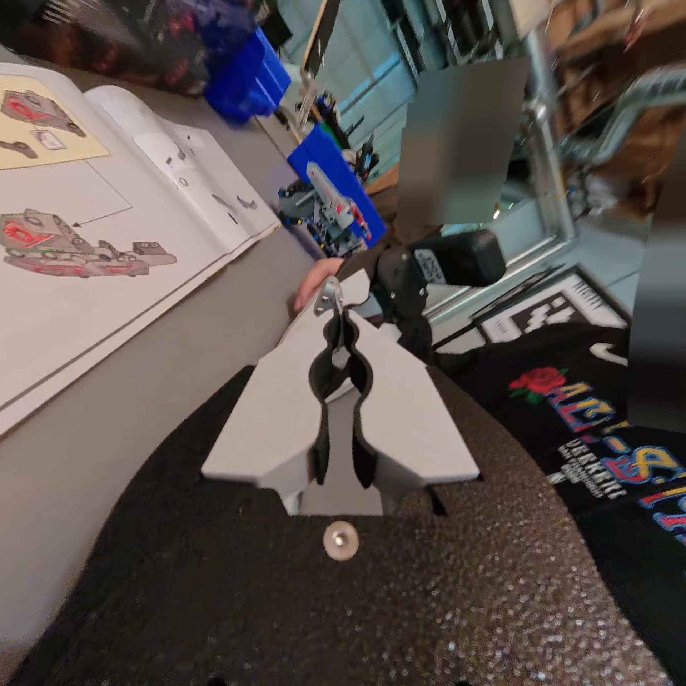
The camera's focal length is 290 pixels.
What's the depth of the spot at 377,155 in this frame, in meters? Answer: 1.27
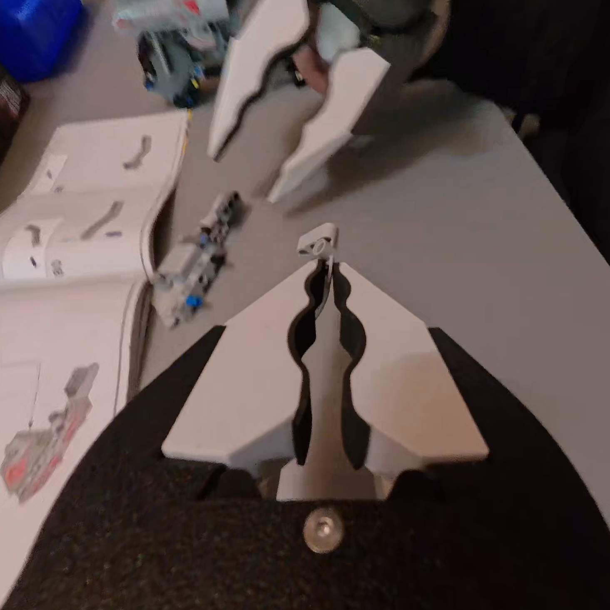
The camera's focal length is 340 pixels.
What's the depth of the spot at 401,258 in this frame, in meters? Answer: 0.21
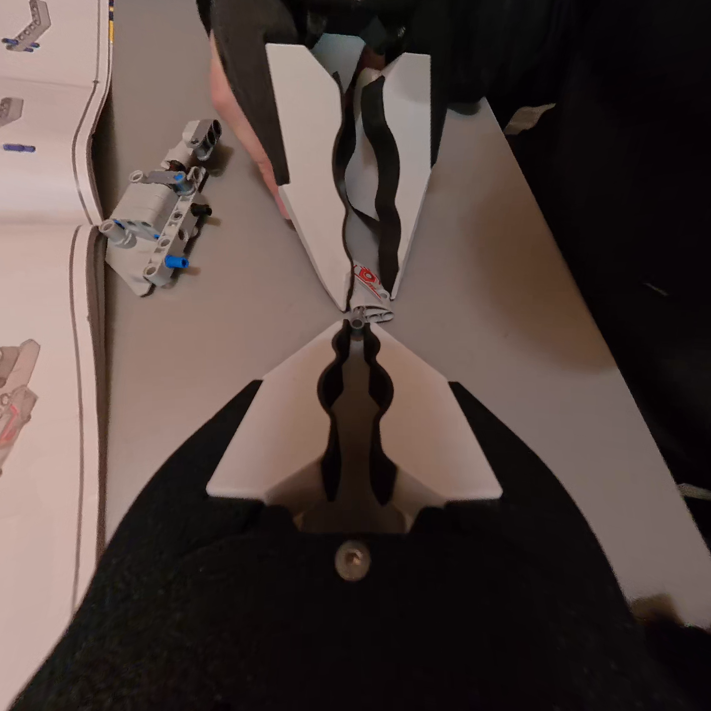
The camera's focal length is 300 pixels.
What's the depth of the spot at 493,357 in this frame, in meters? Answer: 0.18
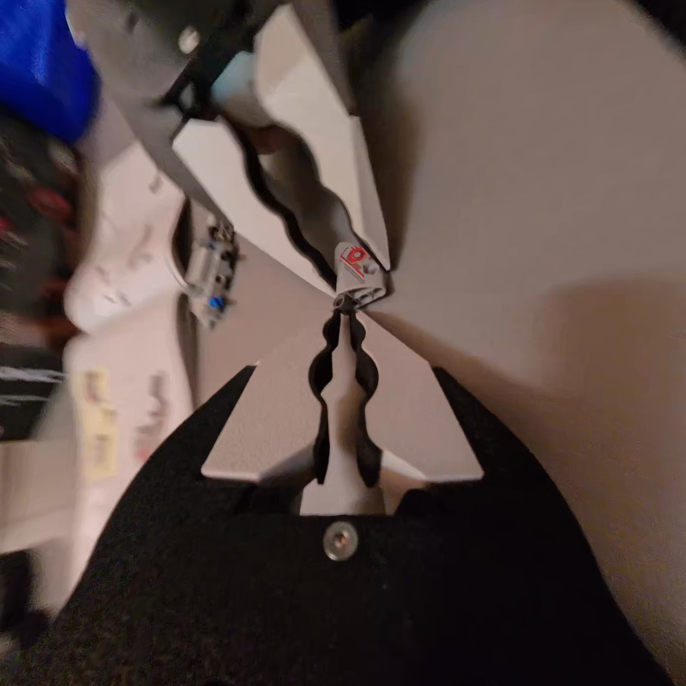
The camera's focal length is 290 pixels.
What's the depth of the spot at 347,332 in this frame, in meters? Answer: 0.13
